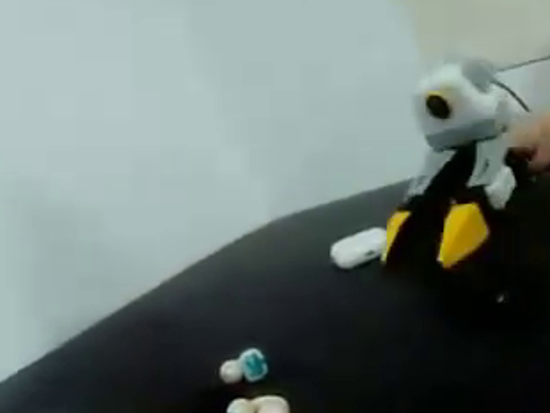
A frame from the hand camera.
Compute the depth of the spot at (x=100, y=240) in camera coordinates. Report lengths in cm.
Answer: ~61.6 centimetres.
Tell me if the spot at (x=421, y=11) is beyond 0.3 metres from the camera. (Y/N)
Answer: Y.
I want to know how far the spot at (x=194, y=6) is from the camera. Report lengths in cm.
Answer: ~86.1 centimetres.
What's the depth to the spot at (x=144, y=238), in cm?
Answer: ~68.7 centimetres.
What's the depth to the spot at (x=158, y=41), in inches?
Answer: ~32.6 inches.
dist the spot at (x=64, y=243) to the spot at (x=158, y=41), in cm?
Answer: ~54.3 centimetres.
